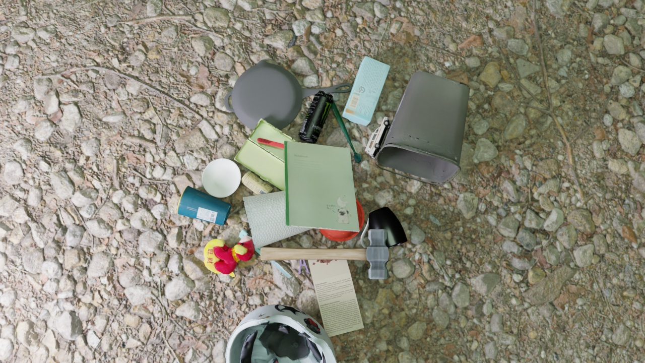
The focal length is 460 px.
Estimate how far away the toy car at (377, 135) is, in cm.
124.5
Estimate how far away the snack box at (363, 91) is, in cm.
125.0
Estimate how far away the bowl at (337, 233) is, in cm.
120.6
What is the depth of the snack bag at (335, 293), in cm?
116.7
